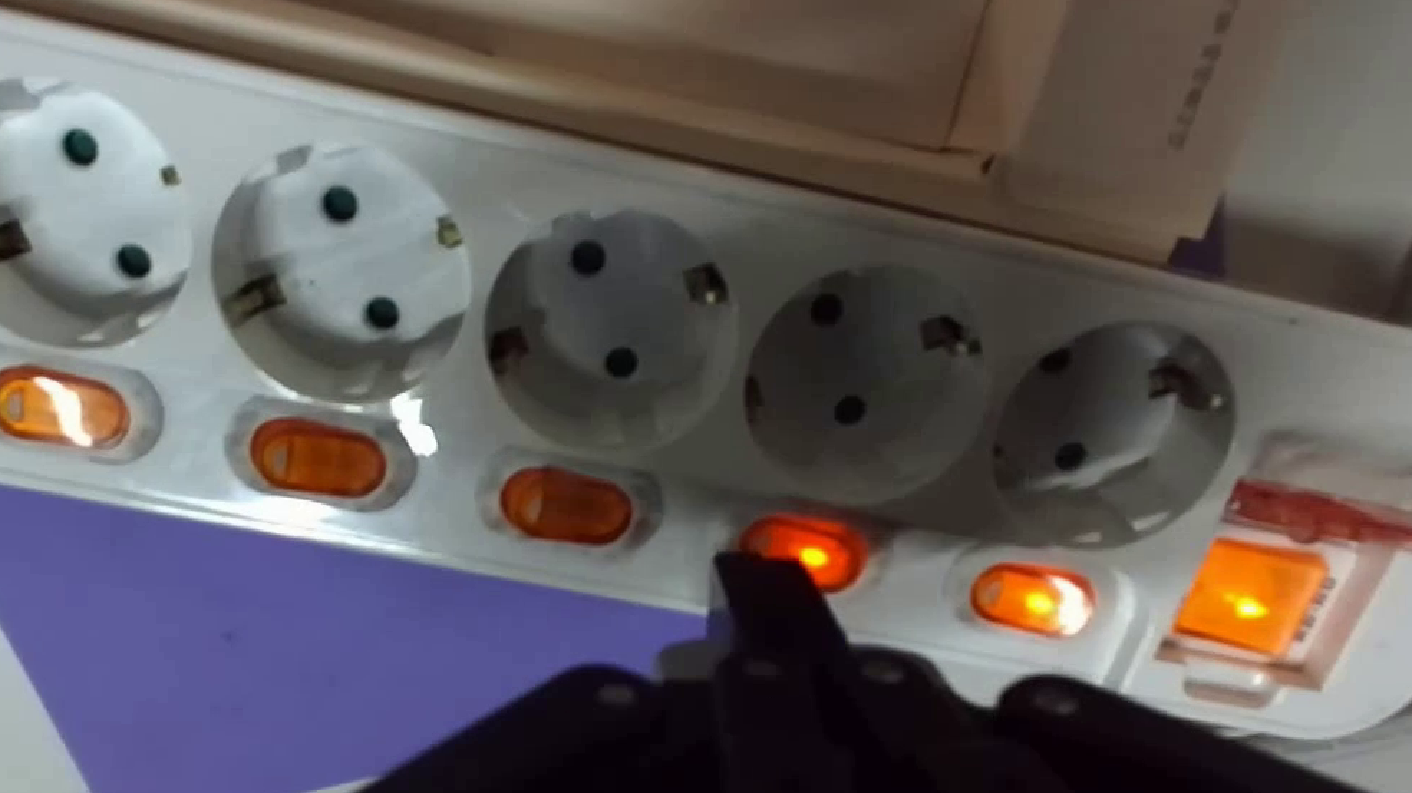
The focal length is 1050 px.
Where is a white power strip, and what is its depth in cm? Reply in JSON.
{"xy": [930, 383], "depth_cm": 17.6}
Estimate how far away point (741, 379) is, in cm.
16.7
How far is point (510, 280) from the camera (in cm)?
16.8
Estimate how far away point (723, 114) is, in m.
0.184
